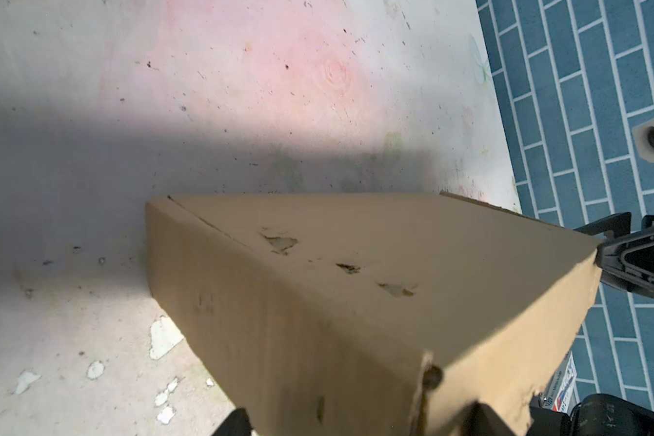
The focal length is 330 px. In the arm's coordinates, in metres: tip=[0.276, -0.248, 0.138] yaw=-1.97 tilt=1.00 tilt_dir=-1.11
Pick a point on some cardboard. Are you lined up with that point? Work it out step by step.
Cardboard: at (328, 299)
Spot straight below the gripper: (353, 420)
Offset right in the image ≈ -0.015 m
Offset up in the image ≈ 0.031 m
Image right, in the arm's axes = (cos(yaw), sin(yaw)) = (cos(-1.97), sin(-1.97)) = (-0.389, -0.921)
Image up, in the arm's axes = (-sin(yaw), cos(yaw)) = (0.921, -0.389)
Move = offset right × image right + offset up × image up = -0.015 × (-0.389, -0.921) + 0.031 × (0.921, -0.389) = (0.034, 0.002) m
Goal = tip + move = (0.276, -0.248) + (0.034, 0.002) = (0.310, -0.246) m
Length of the move = √(0.034² + 0.002²) = 0.034 m
Lined up (within 0.02 m)? 0.034 ≥ 0.02, so no
